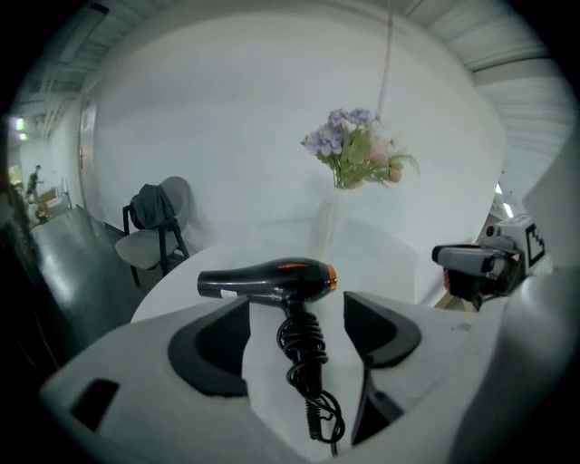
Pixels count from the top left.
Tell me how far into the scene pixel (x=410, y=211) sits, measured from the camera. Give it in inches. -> around 31.6 inches
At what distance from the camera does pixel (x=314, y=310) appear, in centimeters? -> around 23.9 centimeters
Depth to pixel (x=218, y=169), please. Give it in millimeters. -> around 756 millimeters
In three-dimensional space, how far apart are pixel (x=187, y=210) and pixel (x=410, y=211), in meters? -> around 1.519 meters
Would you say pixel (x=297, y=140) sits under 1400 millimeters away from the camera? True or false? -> true
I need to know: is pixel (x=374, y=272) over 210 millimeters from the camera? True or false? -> true
